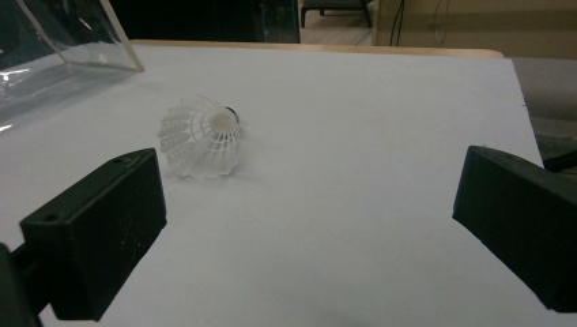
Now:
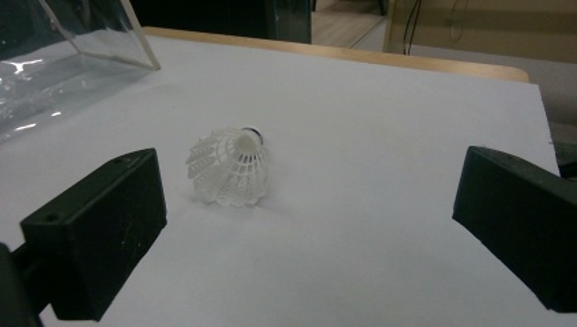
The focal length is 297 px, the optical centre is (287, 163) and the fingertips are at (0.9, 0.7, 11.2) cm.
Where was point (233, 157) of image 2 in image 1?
[209, 136]
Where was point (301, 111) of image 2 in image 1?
[280, 95]
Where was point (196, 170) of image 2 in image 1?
[169, 145]
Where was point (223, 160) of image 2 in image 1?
[199, 137]
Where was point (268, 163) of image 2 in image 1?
[244, 139]
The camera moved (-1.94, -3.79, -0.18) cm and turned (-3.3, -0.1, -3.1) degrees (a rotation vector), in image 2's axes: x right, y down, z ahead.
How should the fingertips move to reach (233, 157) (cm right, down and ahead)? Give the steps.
Match in image 1: (209, 136)
Lens distortion: small
Corrected for the turn = (209, 136) rotated by (3.3, 0.1, 3.1) degrees = (211, 114)
Disparity in y = 114 - 157 = -43 px
Pixels from centre = 114 - 163 = -49 px
Depth = (focal length × move down - pixels from centre × move ahead) / disparity = (297 × (-3.79) - (-49) × (-0.18)) / (-43) = (-1125.63 - 8.82) / (-43) = -1134.45 / (-43) = 26.4 cm
Right of the camera = (x - centre x) × depth / focal length = (233 - 287) × 26.4 / 297 = -4.8 cm
Down from the camera = (y - centre y) × depth / focal length = (157 - 163) × 26.4 / 297 = -0.5 cm
From the fingertips = (right, down, depth) - fingertips = (-4.8, -0.5, 26.4) - (0.9, 0.7, 11.2) = (-5.7, -1.2, 15.2) cm
Between the fingers? no
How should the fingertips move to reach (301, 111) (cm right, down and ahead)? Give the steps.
Match in image 1: (280, 95)
Lens distortion: small
Corrected for the turn = (280, 95) rotated by (3.3, 0.1, 3.1) degrees = (285, 76)
Disparity in y = 76 - 111 = -35 px
Pixels from centre = 76 - 163 = -87 px
Depth = (focal length × move down - pixels from centre × move ahead) / disparity = (297 × (-3.79) - (-87) × (-0.18)) / (-35) = (-1125.63 - 15.66) / (-35) = -1141.29 / (-35) = 32.6 cm
Right of the camera = (x - centre x) × depth / focal length = (301 - 287) × 32.6 / 297 = 1.5 cm
Down from the camera = (y - centre y) × depth / focal length = (111 - 163) × 32.6 / 297 = -5.7 cm
From the fingertips = (right, down, depth) - fingertips = (1.5, -5.7, 32.6) - (0.9, 0.7, 11.2) = (0.6, -6.4, 21.4) cm
Between the fingers? no
